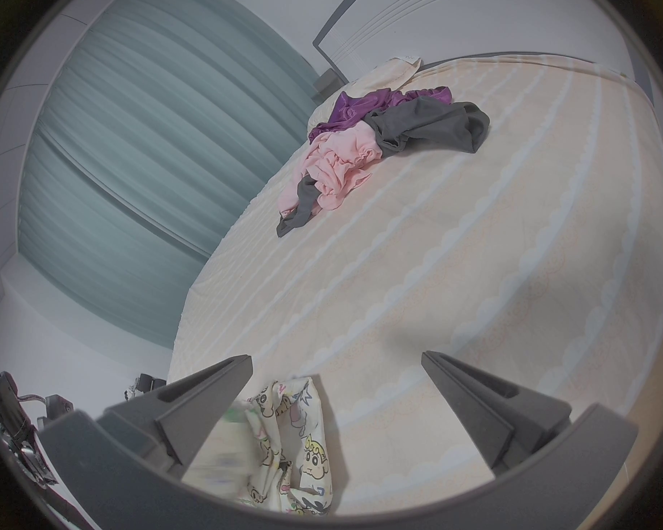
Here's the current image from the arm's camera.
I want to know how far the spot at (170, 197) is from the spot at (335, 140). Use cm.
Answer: About 152.6 cm, straight-line.
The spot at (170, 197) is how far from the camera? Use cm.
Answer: Looks like 113.7 cm.
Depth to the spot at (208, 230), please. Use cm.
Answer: 139.8 cm.
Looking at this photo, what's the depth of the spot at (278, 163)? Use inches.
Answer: Depth: 52.5 in.
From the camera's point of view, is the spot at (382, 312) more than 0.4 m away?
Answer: No.
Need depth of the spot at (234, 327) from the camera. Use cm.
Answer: Its depth is about 41.3 cm.
